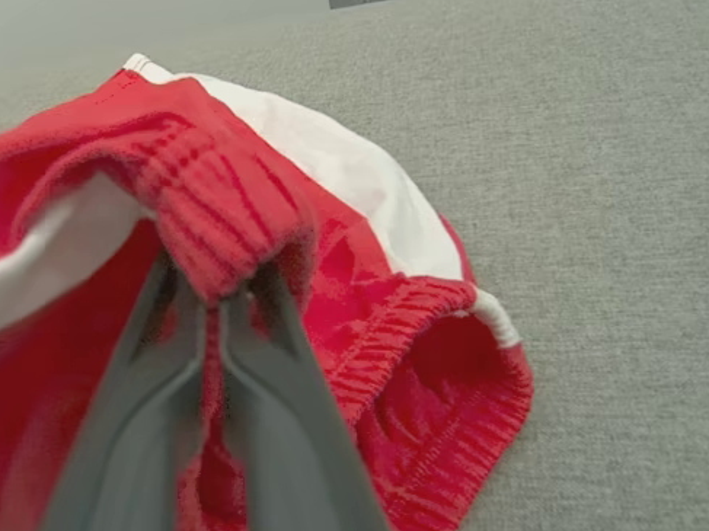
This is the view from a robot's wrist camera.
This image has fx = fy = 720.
[request] How much more remote from the camera is point [562, 361] than point [165, 182]?
[reply] 136mm
[request] Which is further off, point [195, 239] or point [526, 447]?
[reply] Point [526, 447]
[request] What's the camera's distance to point [626, 344]?
[reply] 225mm
[request] Point [523, 394] — depth?
[reply] 207mm
